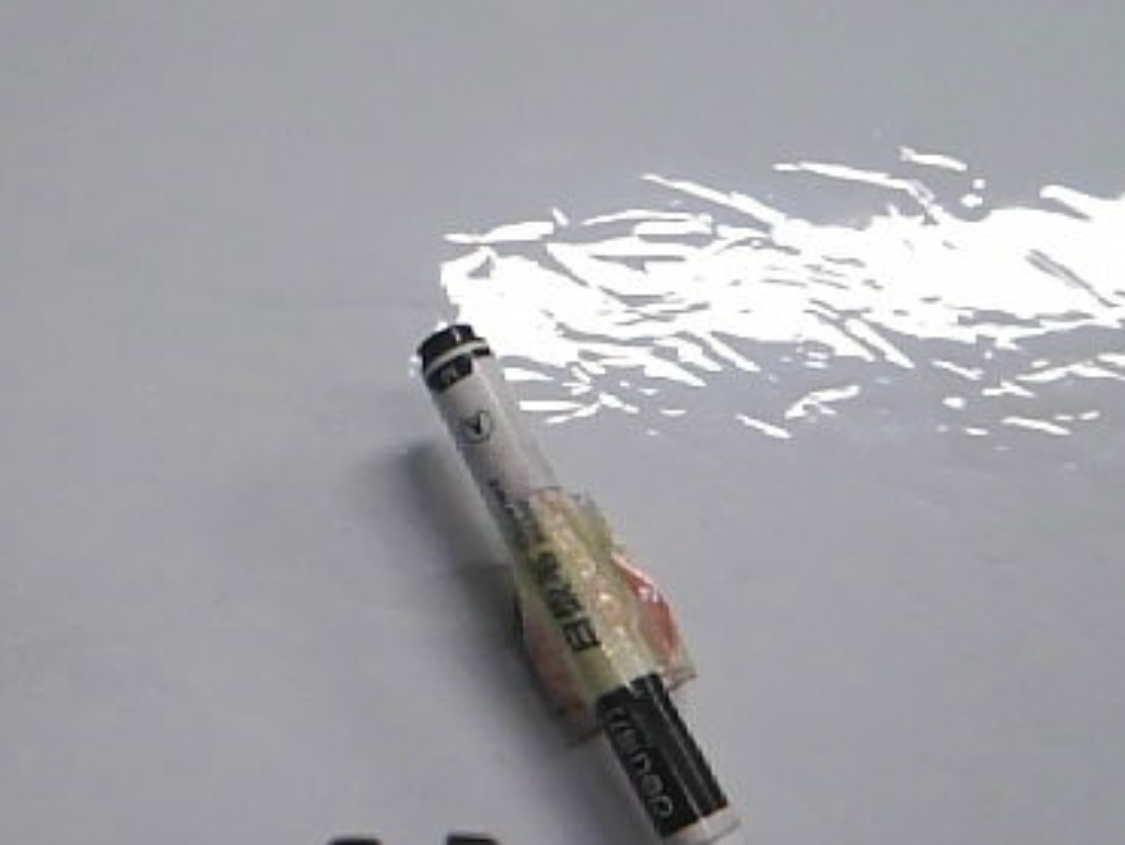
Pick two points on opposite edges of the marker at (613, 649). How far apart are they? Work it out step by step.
Actual span ≈ 1.5 cm
Edges: (569, 672), (642, 635)
Apparent span = √((642 - 569)² + (672 - 635)²) = 82 px
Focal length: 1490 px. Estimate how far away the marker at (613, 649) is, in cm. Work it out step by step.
Depth = focal length · actual span / apparent span = 1490 · 1.5 / 82 = 27.3 cm
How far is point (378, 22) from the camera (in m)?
0.359
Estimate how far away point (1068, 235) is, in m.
0.343
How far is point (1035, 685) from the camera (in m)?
0.305
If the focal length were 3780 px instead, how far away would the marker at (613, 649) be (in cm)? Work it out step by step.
Depth = focal length · actual span / apparent span = 3780 · 1.5 / 82 = 69.1 cm
